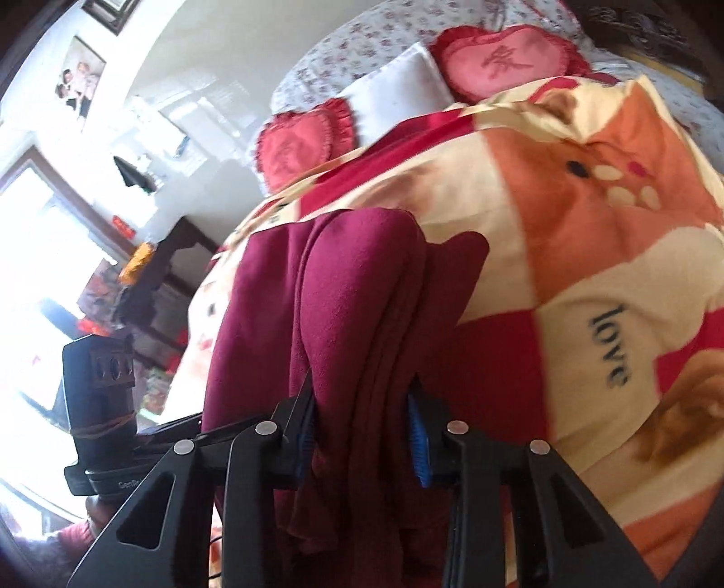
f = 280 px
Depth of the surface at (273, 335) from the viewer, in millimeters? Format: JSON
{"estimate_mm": 167}

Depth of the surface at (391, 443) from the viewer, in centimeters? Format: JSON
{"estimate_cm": 8.9}

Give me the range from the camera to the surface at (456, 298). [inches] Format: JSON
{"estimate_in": 4.5}

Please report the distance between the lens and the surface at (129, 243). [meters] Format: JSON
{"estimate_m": 1.856}

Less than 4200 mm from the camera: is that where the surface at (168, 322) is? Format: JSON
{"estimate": true}

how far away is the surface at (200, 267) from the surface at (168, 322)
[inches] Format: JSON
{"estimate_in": 26.5}

